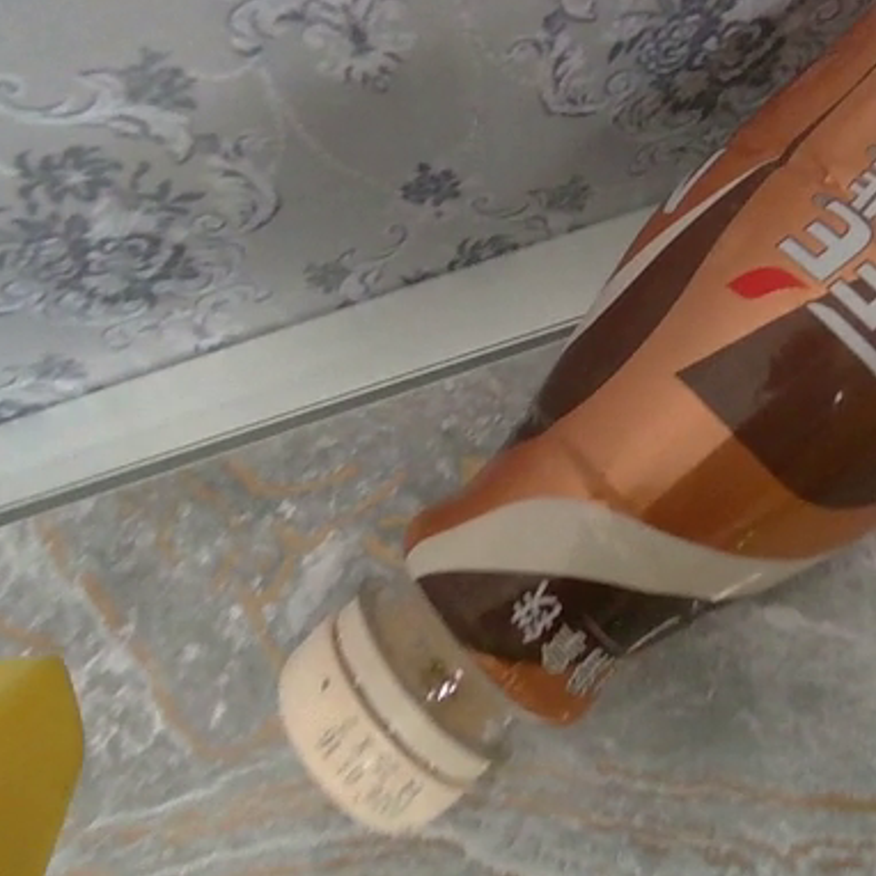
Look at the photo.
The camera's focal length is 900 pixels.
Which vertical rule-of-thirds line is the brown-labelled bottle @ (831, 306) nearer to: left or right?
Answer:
right
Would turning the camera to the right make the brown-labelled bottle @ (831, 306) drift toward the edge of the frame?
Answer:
no
